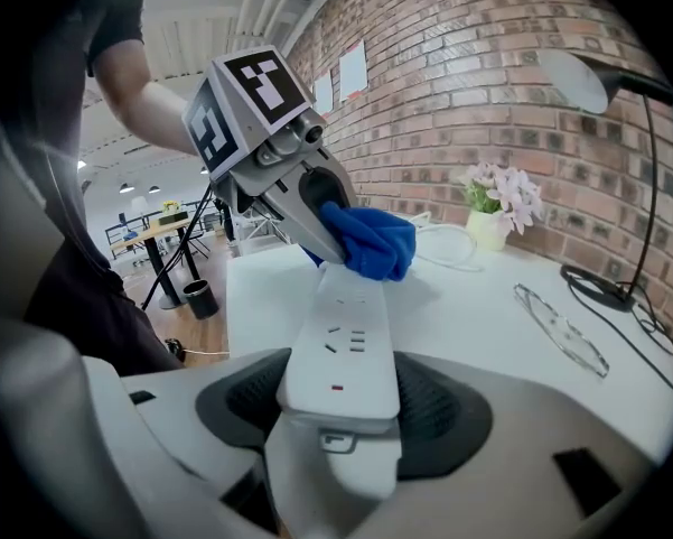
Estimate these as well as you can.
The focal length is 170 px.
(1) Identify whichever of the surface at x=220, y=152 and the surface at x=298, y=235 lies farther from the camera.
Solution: surface at x=298, y=235
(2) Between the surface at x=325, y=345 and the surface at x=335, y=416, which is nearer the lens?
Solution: surface at x=335, y=416
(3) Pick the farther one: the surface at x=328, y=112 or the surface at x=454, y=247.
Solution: surface at x=328, y=112
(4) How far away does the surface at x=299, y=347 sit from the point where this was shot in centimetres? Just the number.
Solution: 9
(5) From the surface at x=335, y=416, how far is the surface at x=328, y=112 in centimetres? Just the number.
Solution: 123
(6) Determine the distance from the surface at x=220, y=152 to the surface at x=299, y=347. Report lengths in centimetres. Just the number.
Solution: 13
